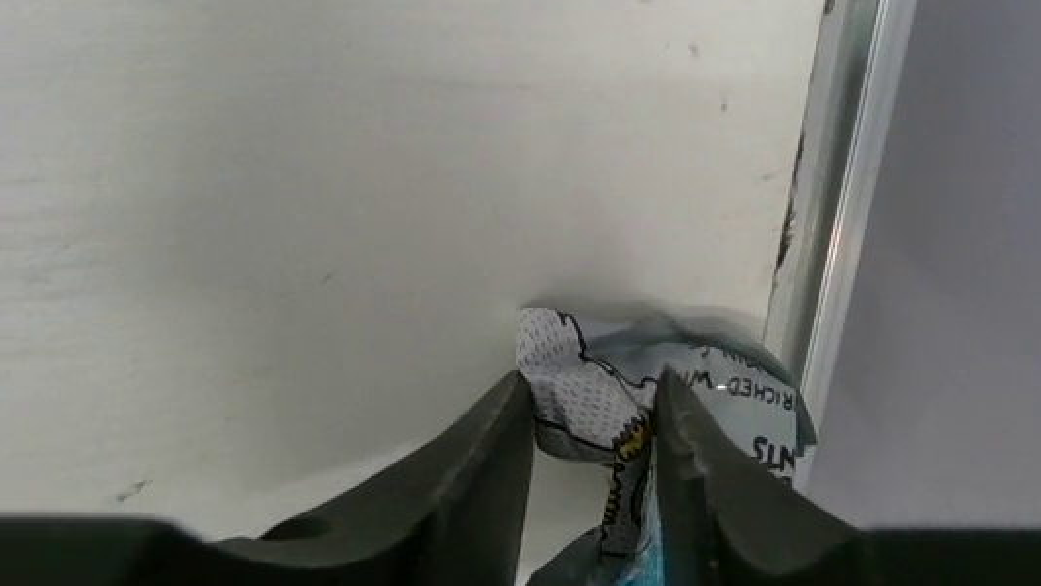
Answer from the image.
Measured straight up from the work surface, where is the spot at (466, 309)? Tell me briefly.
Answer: Its height is 0.0cm.
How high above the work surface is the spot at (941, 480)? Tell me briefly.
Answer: Its height is 1.9cm.
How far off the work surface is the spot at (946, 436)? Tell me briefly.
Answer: It's 1.7cm up.
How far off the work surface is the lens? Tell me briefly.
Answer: The camera is at 11.9cm.
